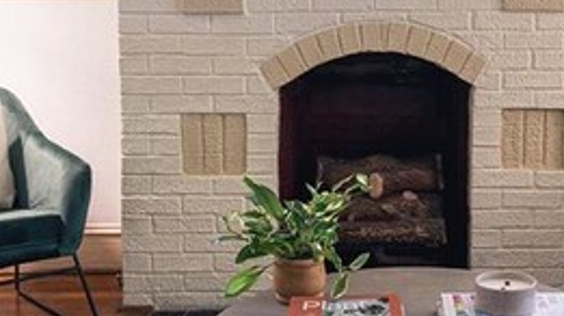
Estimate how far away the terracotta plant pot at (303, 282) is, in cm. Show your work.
Edges: (272, 279), (327, 279)
Physical size ≈ 12.6 cm
Apparent size = 327 − 272 = 55 px
Focal length ≈ 780 px
Depth = focal length × physical size ÷ apparent size = 780 × 12.6 ÷ 55 = 178.7 cm
